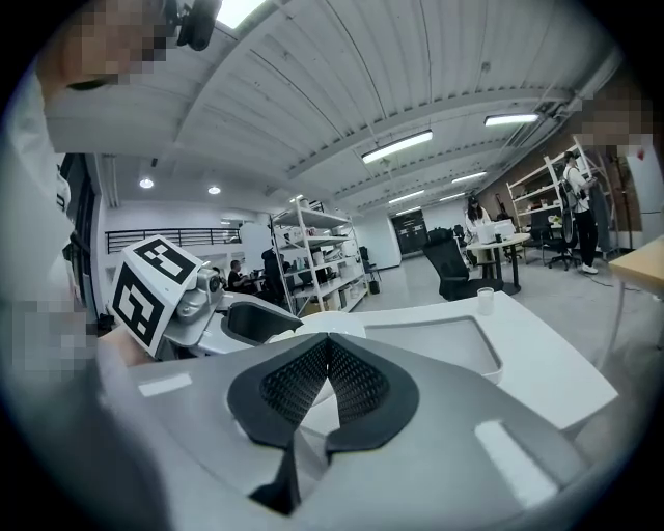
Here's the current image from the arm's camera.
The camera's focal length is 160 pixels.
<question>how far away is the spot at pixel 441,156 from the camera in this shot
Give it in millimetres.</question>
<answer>The spot at pixel 441,156 has a depth from the camera of 2735 millimetres.</answer>
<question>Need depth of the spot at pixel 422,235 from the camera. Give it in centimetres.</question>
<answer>Looking through the camera, the spot at pixel 422,235 is about 461.6 centimetres away.</answer>
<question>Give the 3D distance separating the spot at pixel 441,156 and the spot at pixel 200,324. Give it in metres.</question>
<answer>Measured in 3D, the distance from the spot at pixel 441,156 to the spot at pixel 200,324 is 4.442 metres.</answer>
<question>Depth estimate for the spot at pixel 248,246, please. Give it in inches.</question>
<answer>The distance between the lens and the spot at pixel 248,246 is 272.7 inches.</answer>
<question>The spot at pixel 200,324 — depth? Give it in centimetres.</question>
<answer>In camera coordinates, the spot at pixel 200,324 has a depth of 11.6 centimetres.</answer>
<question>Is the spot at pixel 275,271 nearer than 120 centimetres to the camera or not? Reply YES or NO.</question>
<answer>NO</answer>
